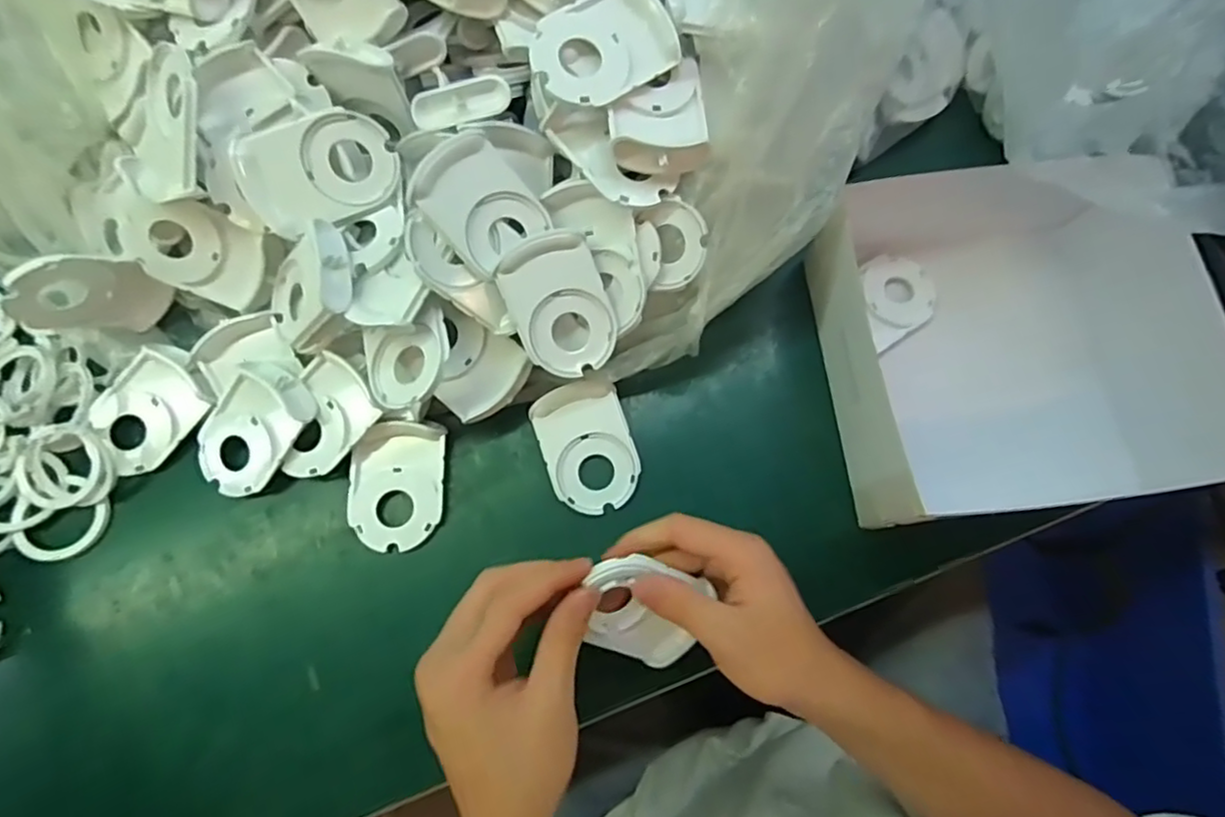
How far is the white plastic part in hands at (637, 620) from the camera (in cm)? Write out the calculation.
Edges: (609, 558), (715, 598)
Actual size ≈ 6.0 cm
Size in the image = √((715 - 609)² + (598 - 558)²) = 113 px
Focal length ≈ 620 px
Distance from the camera = focal length · actual size / size in the image = 620 · 6.0 / 113 = 32.9 cm
